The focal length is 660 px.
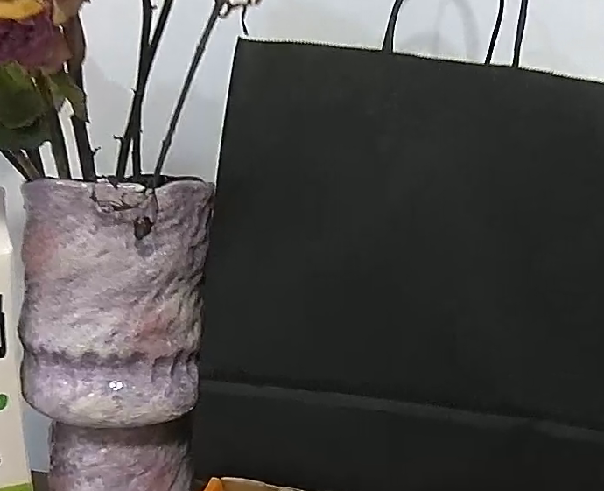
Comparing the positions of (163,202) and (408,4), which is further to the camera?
(408,4)

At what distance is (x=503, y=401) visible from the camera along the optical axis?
1.157ft

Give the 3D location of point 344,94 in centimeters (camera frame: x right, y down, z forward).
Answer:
(2.3, -8.5, 35.9)

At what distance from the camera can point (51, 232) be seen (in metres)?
0.364

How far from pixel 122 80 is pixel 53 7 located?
0.646ft

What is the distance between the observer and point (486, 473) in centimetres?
35.5

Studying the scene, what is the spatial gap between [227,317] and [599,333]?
0.697ft

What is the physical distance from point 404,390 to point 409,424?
2.0 cm

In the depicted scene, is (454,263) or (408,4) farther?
(408,4)

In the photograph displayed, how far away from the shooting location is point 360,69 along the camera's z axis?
0.358m

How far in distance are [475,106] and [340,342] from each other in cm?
15.3

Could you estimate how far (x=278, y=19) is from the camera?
18.23 inches

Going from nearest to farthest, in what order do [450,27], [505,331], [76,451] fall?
[505,331] → [76,451] → [450,27]

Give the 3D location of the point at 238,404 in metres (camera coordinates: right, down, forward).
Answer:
(-0.038, 0.092, 0.373)

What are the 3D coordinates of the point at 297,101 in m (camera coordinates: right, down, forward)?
(-0.003, -0.082, 0.362)

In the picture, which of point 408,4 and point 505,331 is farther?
point 408,4

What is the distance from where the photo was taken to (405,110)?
0.354 m

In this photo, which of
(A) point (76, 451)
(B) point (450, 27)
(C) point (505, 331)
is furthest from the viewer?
(B) point (450, 27)

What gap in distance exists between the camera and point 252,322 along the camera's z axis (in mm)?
371

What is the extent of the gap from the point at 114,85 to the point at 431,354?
1.029 ft

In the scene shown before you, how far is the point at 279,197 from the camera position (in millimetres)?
365

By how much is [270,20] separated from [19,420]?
0.324 metres

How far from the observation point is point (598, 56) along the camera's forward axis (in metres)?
0.437
